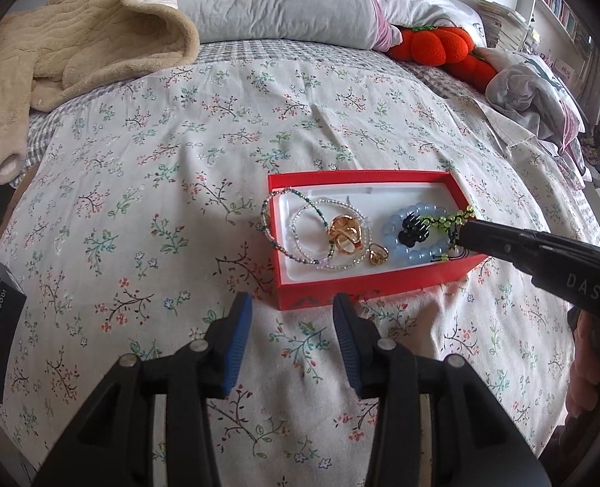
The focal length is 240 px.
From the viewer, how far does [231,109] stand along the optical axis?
33.0cm

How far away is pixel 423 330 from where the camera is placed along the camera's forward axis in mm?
172

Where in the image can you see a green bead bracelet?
(454, 219)

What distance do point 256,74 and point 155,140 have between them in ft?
0.645

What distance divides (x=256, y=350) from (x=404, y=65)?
86.8cm

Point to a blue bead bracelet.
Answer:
(413, 256)

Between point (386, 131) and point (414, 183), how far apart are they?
179 millimetres

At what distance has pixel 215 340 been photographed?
0.266 feet

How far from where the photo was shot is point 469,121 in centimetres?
40.4

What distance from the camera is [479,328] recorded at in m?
0.180

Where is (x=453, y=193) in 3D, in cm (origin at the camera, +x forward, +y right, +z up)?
(19.8, 15.0, 4.7)

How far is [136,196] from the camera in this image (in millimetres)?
216

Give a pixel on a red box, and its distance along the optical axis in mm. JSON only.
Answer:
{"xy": [364, 284], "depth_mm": 156}

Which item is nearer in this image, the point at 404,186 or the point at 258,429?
the point at 258,429

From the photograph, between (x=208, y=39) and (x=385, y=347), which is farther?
(x=208, y=39)

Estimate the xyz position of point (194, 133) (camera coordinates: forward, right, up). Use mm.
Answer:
(289, -146, 153)

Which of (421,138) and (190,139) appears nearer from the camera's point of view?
(190,139)

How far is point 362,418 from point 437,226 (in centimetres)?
16.4

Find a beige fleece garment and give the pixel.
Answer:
(84, 61)

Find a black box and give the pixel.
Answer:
(0, 306)

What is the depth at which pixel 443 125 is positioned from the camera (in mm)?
380

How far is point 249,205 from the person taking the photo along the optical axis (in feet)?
0.750
